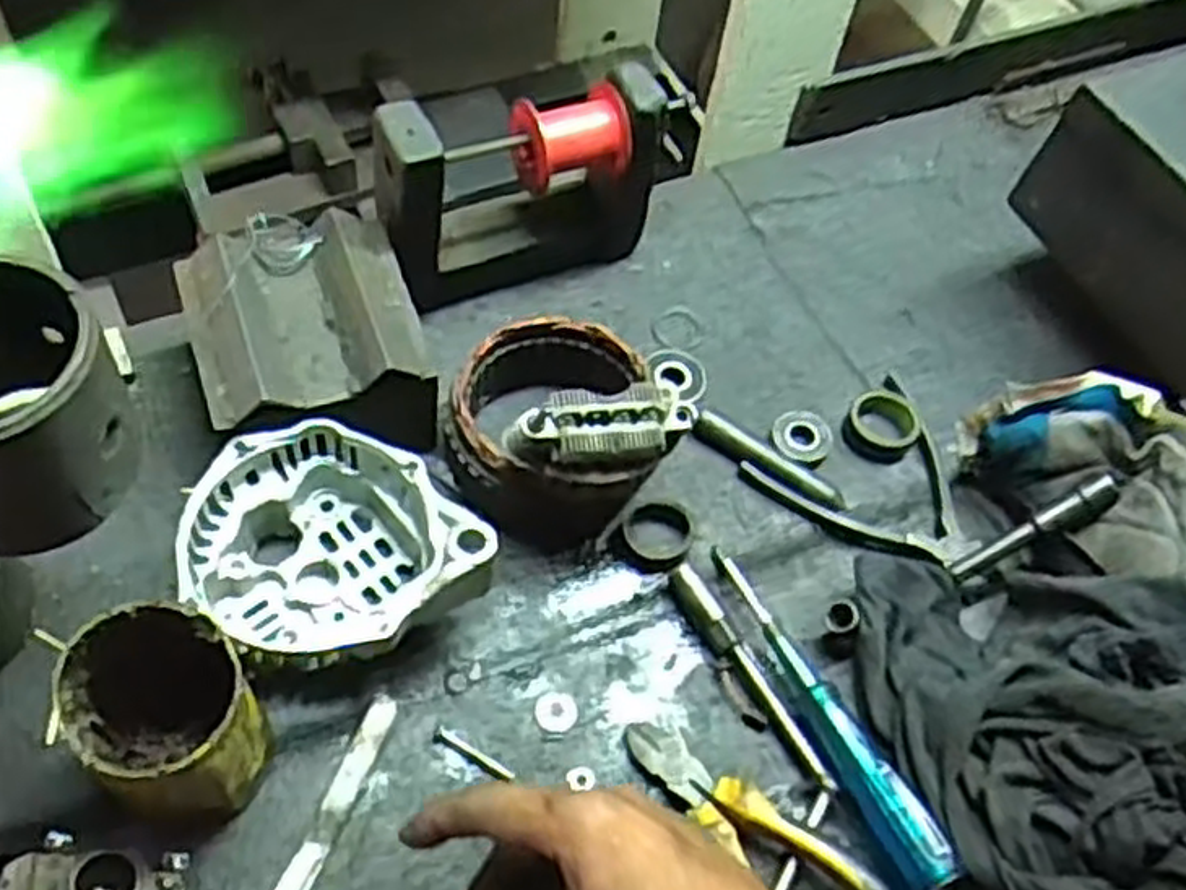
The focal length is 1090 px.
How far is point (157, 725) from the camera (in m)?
0.44
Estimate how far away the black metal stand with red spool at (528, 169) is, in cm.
64.7
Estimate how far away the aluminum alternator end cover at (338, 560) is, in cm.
54.8
